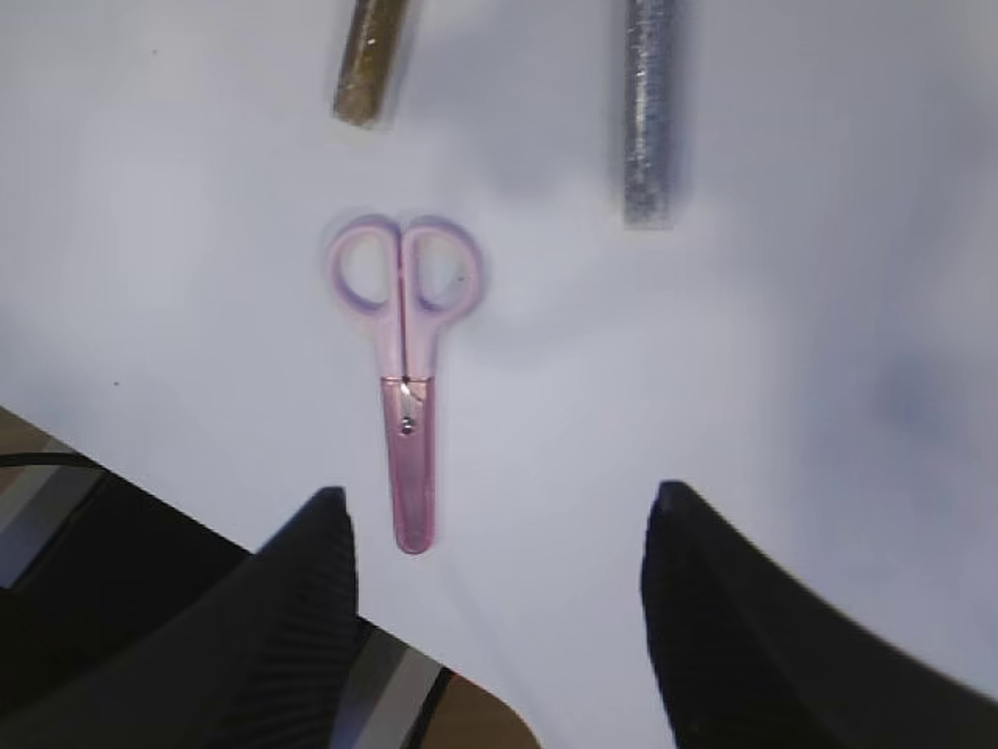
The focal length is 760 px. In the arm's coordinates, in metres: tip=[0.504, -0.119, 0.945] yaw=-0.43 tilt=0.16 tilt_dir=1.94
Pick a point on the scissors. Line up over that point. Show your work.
Scissors: pixel (407, 323)
Going straight down, the gripper lands at: (538, 286)
Offset right in the picture ≈ -0.045 m
Offset up in the picture ≈ -0.014 m
Picture right, in the arm's axes = (cos(yaw), sin(yaw)) = (cos(-0.43), sin(-0.43)) = (0.909, -0.417)
Picture up, in the arm's axes = (-sin(yaw), cos(yaw)) = (0.417, 0.909)
Move = offset right * picture right + offset up * picture up = -0.045 * (0.909, -0.417) + (-0.014) * (0.417, 0.909) = (-0.047, 0.006) m
Target = tip + move = (0.504, -0.119) + (-0.047, 0.006) = (0.457, -0.113) m
Distance to move = sqrt((-0.047)^2 + 0.006^2) = 0.047 m
Lined up before the move (within 0.02 m)? 0.047 >= 0.02, so no
